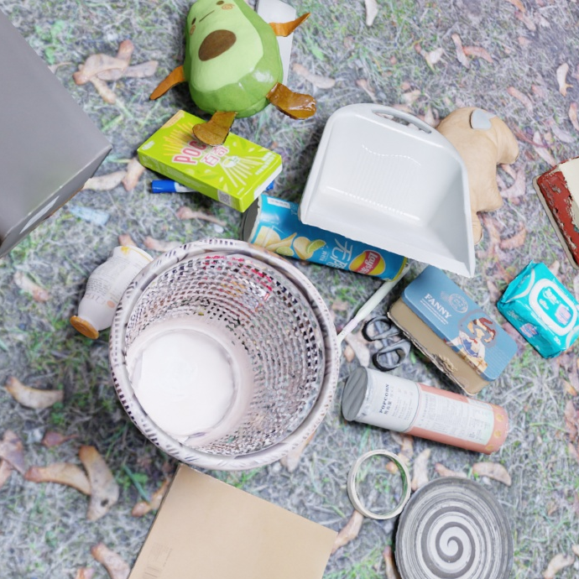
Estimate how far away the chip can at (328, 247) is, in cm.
99.6
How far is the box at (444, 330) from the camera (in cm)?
103.4
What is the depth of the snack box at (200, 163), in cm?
93.2
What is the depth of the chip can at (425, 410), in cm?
99.8
